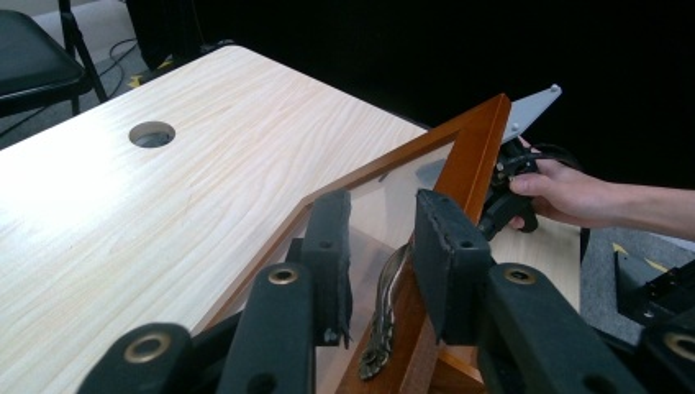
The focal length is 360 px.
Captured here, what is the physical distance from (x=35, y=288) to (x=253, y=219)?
0.597ft

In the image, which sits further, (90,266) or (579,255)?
(579,255)

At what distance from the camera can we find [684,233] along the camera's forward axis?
13.78 inches

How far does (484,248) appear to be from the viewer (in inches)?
2.94

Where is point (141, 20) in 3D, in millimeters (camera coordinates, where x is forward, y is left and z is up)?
(1306, 762, 654)

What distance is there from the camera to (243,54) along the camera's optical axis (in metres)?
0.581

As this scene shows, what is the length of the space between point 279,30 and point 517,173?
3.197ft

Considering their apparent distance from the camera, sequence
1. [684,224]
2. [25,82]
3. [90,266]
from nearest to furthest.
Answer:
1. [90,266]
2. [684,224]
3. [25,82]

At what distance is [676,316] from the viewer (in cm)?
131.6

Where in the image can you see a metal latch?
[386, 320]

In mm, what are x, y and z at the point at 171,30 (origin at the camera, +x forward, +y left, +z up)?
(1275, 637, 602)

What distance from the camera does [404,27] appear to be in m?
0.828

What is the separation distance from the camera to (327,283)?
7.8 centimetres

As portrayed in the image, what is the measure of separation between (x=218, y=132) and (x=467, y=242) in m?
0.425

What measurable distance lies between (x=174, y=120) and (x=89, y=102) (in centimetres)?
120.1

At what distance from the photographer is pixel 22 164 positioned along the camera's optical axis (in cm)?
35.4

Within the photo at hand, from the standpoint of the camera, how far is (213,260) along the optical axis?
0.330 m

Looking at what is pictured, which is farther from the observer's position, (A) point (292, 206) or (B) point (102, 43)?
(B) point (102, 43)
